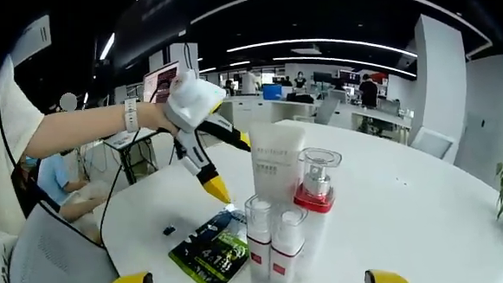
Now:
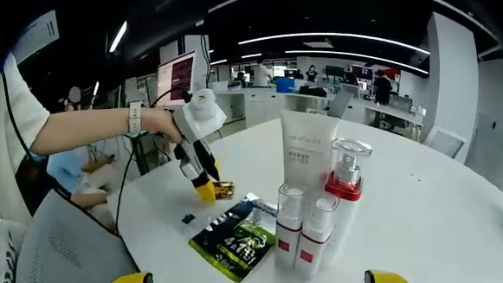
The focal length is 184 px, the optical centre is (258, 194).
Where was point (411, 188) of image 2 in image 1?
[397, 192]
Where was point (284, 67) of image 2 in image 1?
[272, 74]
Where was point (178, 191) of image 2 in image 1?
[163, 202]
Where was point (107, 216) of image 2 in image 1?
[93, 228]
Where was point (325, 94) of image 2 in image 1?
[312, 101]
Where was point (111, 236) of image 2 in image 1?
[96, 248]
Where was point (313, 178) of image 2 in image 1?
[282, 191]
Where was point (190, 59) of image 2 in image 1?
[174, 69]
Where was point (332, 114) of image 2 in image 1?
[318, 121]
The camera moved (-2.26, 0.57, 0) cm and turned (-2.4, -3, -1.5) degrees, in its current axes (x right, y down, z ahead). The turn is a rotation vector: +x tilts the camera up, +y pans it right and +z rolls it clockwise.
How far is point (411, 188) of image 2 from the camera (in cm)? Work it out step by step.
In image 1: (397, 192)
Lens distortion: too large to triangulate
Depth by eye ≈ 36.3 cm
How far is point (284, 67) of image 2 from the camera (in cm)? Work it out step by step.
In image 1: (272, 74)
Lens distortion: too large to triangulate
Depth by eye ≈ 461.1 cm
